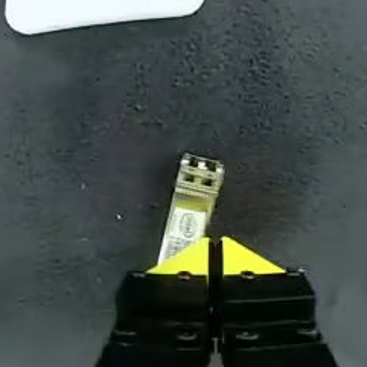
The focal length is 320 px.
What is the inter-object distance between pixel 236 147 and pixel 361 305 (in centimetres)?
10.1

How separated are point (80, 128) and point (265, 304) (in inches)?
3.40

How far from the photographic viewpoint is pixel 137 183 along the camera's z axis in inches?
4.64

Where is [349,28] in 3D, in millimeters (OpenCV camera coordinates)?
(67, -61, 105)

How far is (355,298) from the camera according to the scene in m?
0.130

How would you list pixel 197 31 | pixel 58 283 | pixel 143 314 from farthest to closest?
pixel 58 283
pixel 197 31
pixel 143 314

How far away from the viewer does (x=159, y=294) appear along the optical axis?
0.299 feet

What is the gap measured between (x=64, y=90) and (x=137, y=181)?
0.144 feet

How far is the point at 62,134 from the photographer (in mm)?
114

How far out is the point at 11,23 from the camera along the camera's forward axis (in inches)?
4.01

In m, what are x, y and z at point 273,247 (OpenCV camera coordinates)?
(0.035, 0.026, 0.123)

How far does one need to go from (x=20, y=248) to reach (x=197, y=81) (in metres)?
0.101

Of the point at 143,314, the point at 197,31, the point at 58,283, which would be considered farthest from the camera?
the point at 58,283

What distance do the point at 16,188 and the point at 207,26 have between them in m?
0.099

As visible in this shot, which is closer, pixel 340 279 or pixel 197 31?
pixel 197 31

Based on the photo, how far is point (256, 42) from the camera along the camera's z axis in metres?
0.107

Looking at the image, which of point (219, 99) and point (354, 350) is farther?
point (354, 350)

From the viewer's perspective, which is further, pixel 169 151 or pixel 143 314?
pixel 169 151

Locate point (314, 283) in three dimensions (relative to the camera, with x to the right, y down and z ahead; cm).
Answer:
(5.5, 4.6, 12.7)

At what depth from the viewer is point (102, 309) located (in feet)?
0.424

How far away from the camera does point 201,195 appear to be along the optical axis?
0.112m

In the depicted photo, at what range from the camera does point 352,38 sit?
0.106 meters

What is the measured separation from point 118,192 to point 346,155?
0.090m
